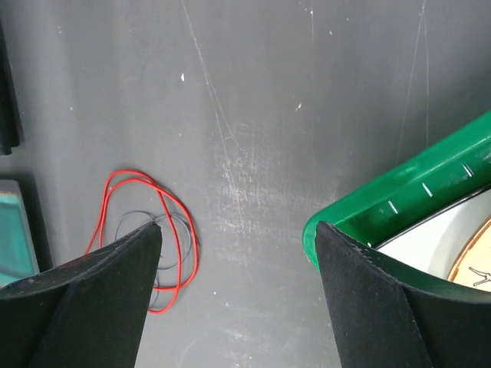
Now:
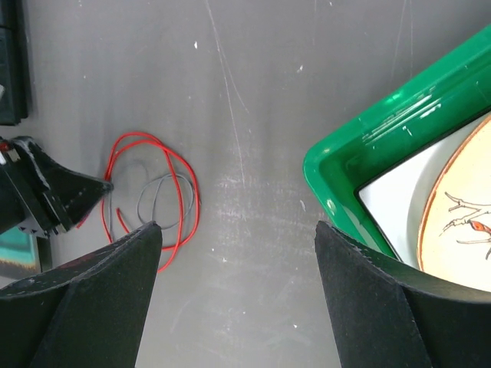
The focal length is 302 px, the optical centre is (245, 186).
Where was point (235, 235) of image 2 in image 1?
[236, 281]
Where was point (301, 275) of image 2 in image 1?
[308, 326]
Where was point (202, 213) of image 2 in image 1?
[201, 256]
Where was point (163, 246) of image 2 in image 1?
[164, 285]
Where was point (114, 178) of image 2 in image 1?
[109, 215]
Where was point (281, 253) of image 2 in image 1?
[286, 302]
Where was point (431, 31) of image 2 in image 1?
[451, 67]
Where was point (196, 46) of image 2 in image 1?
[182, 78]
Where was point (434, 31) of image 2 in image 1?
[455, 68]
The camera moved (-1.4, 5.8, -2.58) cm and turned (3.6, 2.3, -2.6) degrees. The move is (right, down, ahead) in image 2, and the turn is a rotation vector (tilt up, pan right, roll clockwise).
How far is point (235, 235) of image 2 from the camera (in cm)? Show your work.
Same point in image 1: (236, 281)
Lens distortion: small
With the camera's turn undone = (236, 281) rotated by (-3.6, -2.3, 2.6) degrees = (219, 302)
Parallax in y = 302 - 235 = 67 px
Pixels from centre = 302 - 186 = 116 px
Depth = (focal length · move down - pixels from centre · move ahead) / parallax = (302 · 5.8 - 116 · (-2.58)) / 67 = (1751.6 - (-299.28)) / 67 = 2050.88 / 67 = 30.6 cm
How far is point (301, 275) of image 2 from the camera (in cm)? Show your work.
Same point in image 1: (308, 326)
Lens distortion: small
With the camera's turn undone = (308, 326) rotated by (-3.6, -2.3, 2.6) degrees = (290, 351)
Parallax in y = 351 - 275 = 76 px
Pixels from centre = 351 - 186 = 165 px
Depth = (focal length · move down - pixels from centre · move ahead) / parallax = (302 · 5.8 - 165 · (-2.58)) / 76 = (1751.6 - (-425.7)) / 76 = 2177.3 / 76 = 28.6 cm
